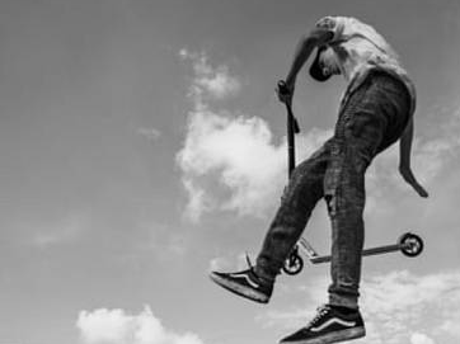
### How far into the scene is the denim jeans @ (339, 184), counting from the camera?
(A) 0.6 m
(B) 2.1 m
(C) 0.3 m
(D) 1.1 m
(B)

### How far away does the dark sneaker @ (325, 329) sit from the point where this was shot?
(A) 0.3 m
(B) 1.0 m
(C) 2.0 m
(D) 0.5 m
(C)

